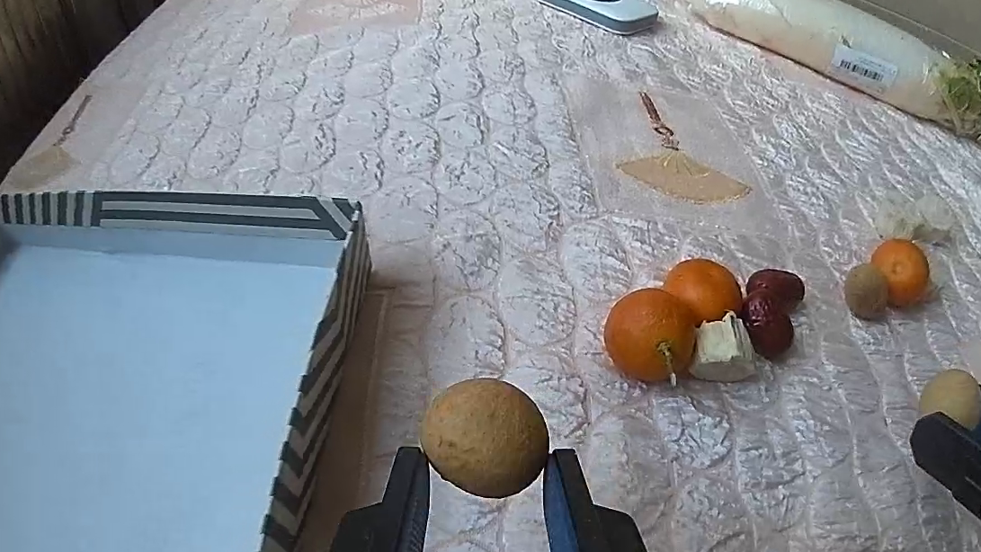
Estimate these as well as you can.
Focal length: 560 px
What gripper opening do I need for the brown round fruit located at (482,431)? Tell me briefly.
Somewhere near 2.8 centimeters.
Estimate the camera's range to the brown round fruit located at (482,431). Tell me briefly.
Approximately 11.5 centimeters.
